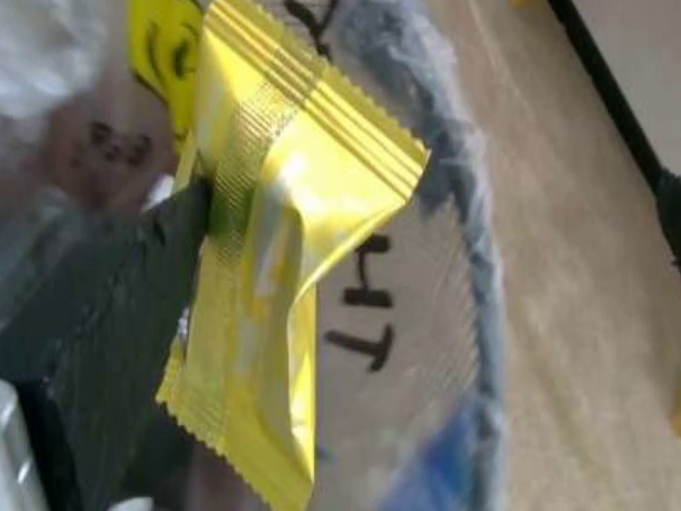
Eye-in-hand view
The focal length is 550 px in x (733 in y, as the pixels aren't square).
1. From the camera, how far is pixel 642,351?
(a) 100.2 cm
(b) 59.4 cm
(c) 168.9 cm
a
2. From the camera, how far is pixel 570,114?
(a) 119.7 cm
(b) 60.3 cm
a
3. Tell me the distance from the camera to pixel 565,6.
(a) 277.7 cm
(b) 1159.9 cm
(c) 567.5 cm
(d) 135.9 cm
d
